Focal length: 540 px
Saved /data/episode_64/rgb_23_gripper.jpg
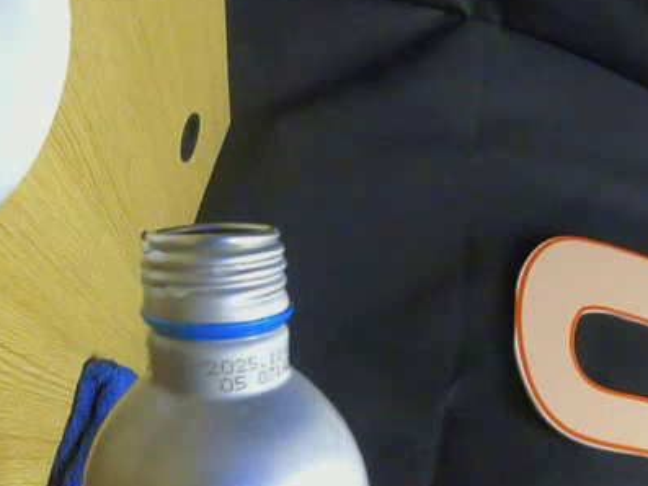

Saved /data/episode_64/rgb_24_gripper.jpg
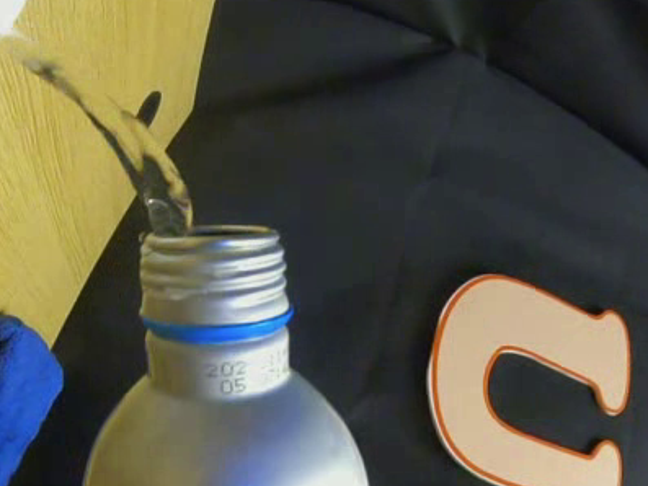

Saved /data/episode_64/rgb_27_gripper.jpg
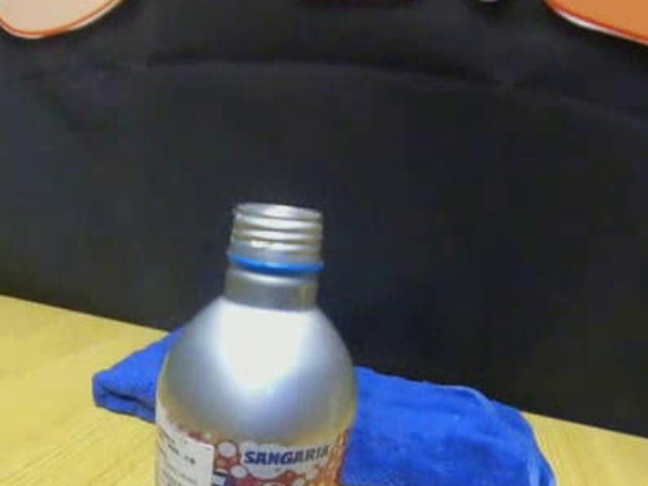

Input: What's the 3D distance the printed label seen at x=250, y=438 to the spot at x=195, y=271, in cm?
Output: 34.3cm
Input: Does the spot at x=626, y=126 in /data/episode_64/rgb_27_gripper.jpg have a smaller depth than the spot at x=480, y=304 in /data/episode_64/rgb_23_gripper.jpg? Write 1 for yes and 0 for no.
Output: 1
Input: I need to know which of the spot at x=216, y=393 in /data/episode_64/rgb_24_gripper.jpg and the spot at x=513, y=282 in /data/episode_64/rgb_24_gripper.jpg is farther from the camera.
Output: the spot at x=513, y=282 in /data/episode_64/rgb_24_gripper.jpg
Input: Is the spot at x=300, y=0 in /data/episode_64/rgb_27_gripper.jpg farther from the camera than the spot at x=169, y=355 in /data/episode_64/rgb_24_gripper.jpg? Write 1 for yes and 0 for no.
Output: 1
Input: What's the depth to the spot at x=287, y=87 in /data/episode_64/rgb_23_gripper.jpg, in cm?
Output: 55.8cm
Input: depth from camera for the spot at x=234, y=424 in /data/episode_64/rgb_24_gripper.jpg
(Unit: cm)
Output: 7.9cm
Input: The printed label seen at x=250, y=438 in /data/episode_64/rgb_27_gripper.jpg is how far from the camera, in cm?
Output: 10.0cm
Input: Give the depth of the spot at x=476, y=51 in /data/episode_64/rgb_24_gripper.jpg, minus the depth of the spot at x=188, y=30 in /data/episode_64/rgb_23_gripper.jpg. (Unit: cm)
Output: 21.2cm
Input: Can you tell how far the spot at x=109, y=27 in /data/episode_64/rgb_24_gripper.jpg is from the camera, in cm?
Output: 27.7cm
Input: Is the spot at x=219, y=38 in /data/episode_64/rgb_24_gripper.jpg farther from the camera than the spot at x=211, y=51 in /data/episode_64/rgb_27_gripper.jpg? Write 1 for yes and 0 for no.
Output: 1
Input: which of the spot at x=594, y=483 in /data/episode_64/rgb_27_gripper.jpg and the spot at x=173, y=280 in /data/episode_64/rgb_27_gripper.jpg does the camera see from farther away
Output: the spot at x=173, y=280 in /data/episode_64/rgb_27_gripper.jpg
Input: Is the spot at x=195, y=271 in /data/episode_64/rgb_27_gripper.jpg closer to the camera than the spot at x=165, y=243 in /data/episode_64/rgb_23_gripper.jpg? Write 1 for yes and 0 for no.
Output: 0
